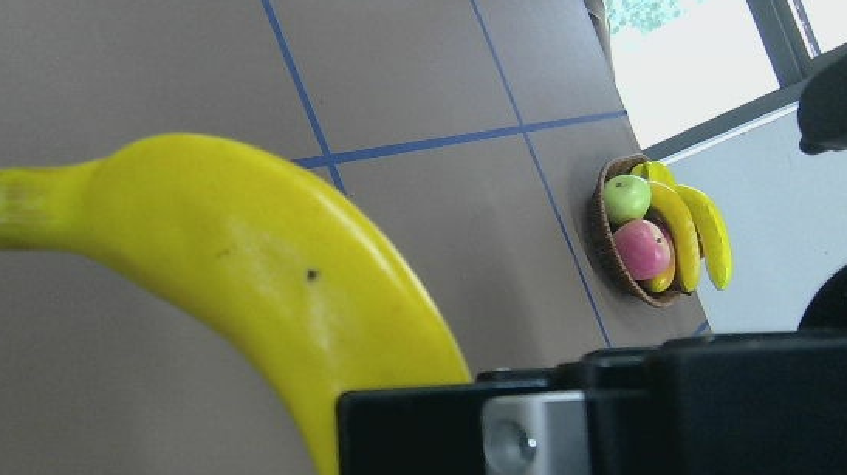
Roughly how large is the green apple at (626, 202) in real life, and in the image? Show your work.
Physical size ≈ 6.7 cm
Endpoints: (626, 175), (626, 222)
Size in pixels = 222 - 175 = 47 px
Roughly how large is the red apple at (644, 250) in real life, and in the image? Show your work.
Physical size ≈ 8.2 cm
Endpoints: (630, 221), (656, 274)
Size in pixels = √((656 - 630)² + (274 - 221)²) = 59 px
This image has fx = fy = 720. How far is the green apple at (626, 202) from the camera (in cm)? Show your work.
Depth = focal length × physical size / size in pixels = 720 × 6.7 / 47 = 102.6 cm
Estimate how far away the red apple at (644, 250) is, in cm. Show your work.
Depth = focal length × physical size / size in pixels = 720 × 8.2 / 59 = 100.1 cm
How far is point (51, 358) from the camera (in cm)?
44.1
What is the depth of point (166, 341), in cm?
50.1
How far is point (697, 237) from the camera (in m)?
1.09
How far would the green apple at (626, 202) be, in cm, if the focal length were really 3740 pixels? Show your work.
Depth = focal length × physical size / size in pixels = 3740 × 6.7 / 47 = 533.1 cm
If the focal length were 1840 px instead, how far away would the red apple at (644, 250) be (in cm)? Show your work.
Depth = focal length × physical size / size in pixels = 1840 × 8.2 / 59 = 255.7 cm
